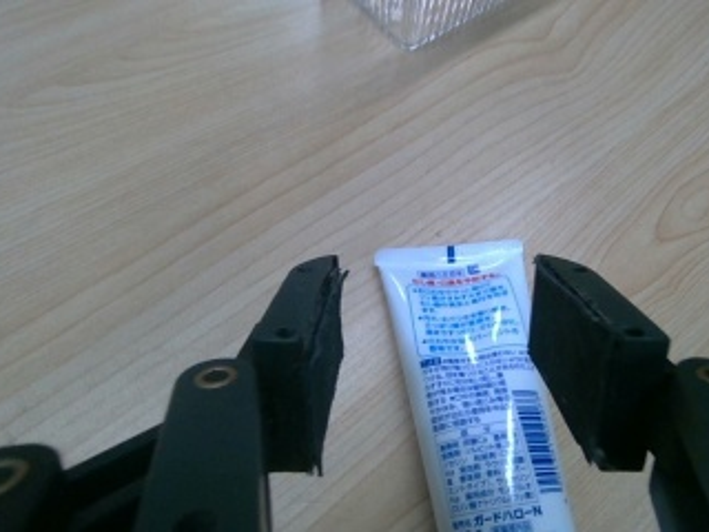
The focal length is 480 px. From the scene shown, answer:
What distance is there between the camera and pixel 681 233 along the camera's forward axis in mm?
211

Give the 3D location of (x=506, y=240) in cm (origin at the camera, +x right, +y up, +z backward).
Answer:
(6.6, 1.1, -20.3)

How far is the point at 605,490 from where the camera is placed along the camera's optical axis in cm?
16.7

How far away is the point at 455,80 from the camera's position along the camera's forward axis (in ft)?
0.801

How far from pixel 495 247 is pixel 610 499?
10.3 cm

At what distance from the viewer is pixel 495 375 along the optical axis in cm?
16.2

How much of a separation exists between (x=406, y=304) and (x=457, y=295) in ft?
0.066

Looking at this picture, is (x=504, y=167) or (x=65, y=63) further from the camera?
(x=65, y=63)

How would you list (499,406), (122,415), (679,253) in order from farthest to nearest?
(679,253) → (122,415) → (499,406)

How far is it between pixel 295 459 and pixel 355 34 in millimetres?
236

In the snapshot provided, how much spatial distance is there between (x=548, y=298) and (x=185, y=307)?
0.147 meters

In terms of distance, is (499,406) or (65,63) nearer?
(499,406)

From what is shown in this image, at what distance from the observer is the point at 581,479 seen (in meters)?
0.169

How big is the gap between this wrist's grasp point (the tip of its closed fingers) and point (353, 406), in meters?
0.082

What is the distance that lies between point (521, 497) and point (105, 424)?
0.144m

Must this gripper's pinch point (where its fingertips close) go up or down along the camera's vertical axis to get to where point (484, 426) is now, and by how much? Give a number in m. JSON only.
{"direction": "down", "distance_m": 0.044}

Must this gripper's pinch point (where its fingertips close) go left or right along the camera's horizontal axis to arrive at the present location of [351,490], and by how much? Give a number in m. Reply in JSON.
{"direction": "left", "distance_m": 0.019}

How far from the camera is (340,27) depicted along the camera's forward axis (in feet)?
0.845

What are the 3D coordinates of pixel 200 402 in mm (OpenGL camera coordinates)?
(-20, -18, -66)

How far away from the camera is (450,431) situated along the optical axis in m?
0.154

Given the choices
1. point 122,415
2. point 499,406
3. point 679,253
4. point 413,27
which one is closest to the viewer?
point 499,406

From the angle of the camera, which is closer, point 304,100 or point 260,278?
point 260,278

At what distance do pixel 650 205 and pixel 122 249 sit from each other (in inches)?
9.28

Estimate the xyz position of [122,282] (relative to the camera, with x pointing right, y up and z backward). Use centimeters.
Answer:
(-9.2, -0.7, -19.8)

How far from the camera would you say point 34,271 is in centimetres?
20.0

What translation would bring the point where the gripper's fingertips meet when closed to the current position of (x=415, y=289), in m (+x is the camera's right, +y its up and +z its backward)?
(0.006, -0.002, -0.075)

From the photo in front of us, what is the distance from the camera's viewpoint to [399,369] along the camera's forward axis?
18.5 centimetres
